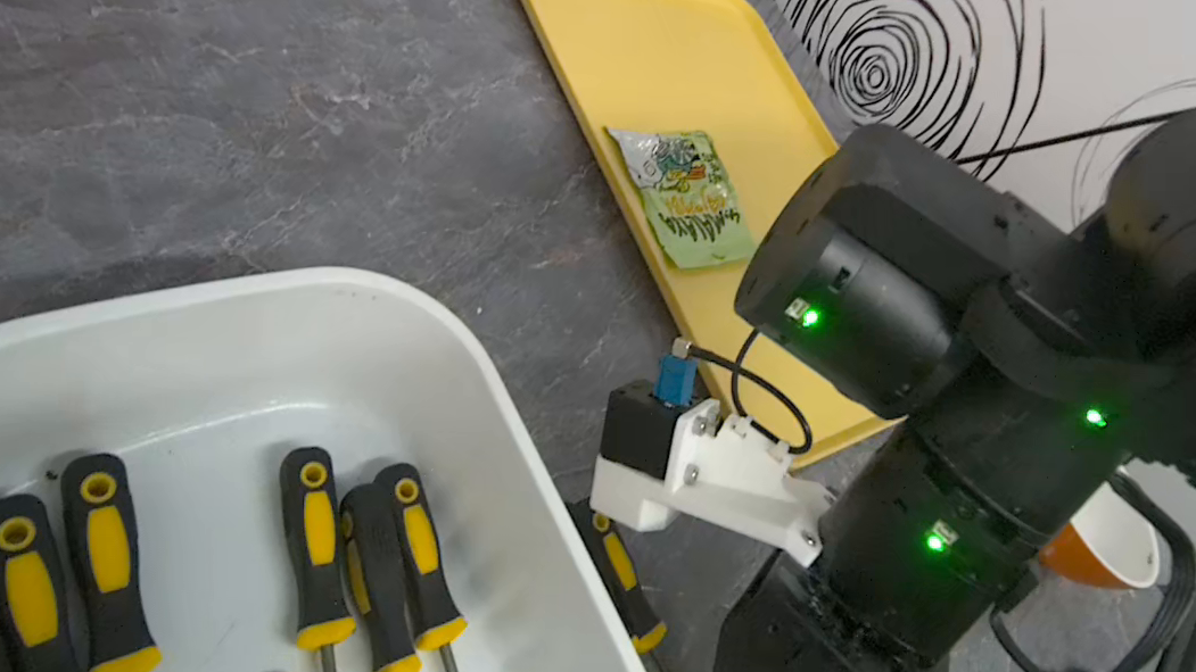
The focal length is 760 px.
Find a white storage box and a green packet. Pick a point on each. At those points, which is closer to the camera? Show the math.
White storage box: pixel (215, 374), depth ≈ 24.7 cm
Green packet: pixel (678, 171), depth ≈ 49.4 cm
Comparison: 24.7 < 49.4
Answer: white storage box
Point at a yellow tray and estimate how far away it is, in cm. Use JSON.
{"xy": [664, 52], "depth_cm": 57.7}
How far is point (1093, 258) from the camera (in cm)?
22.9
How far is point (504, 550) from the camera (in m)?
0.266
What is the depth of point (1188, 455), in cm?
18.9
